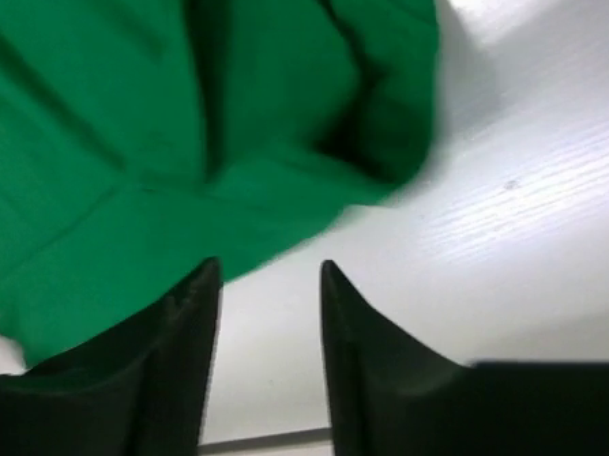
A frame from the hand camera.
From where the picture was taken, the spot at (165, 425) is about 0.091 meters away.
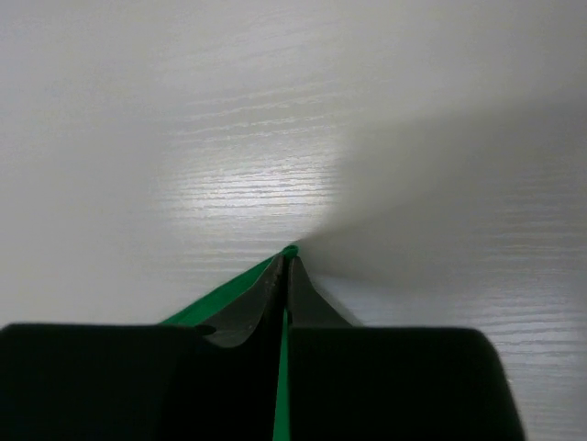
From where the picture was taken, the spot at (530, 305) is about 0.134 meters away.
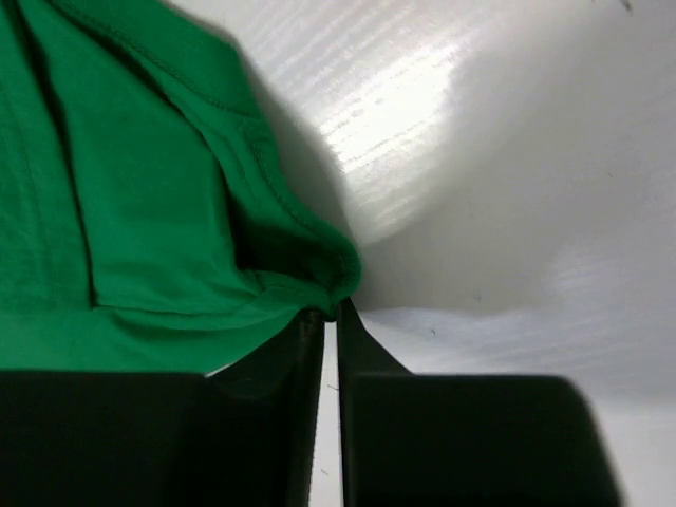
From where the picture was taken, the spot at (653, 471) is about 0.133 meters away.
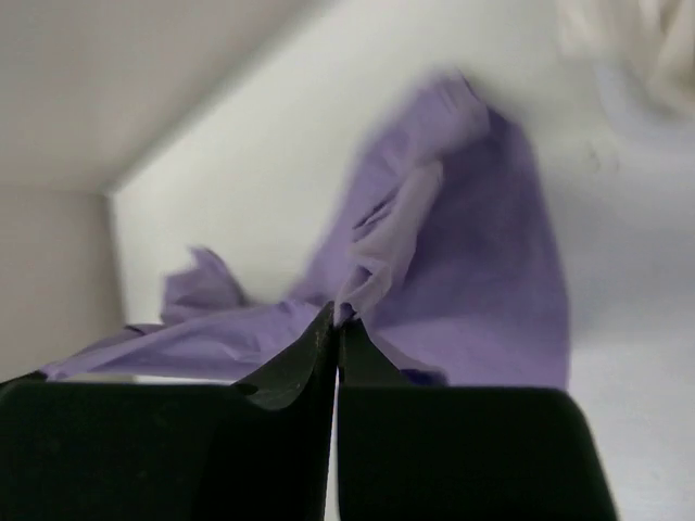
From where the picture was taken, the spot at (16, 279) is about 0.744 meters away.
